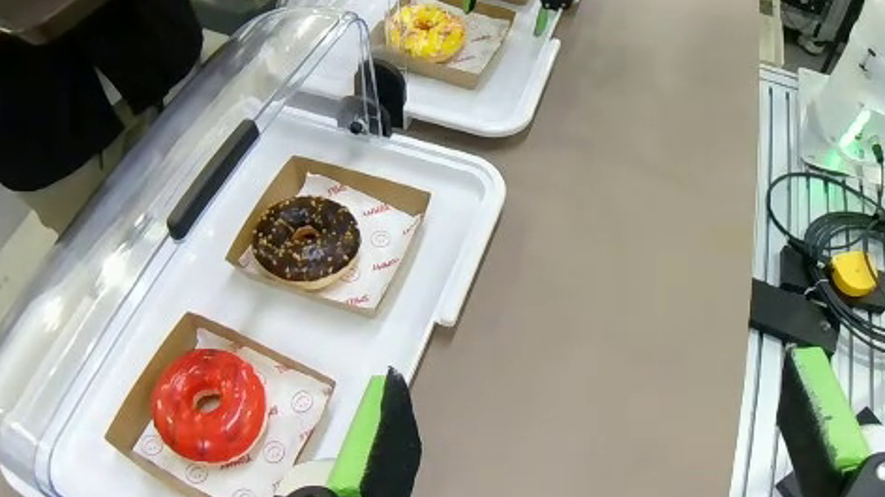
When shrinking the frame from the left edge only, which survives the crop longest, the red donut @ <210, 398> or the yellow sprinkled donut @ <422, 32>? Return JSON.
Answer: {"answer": "the yellow sprinkled donut"}
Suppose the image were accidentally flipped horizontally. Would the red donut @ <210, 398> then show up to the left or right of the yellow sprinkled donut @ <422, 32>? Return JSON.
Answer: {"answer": "right"}
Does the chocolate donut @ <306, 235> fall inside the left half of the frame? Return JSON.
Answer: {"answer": "yes"}
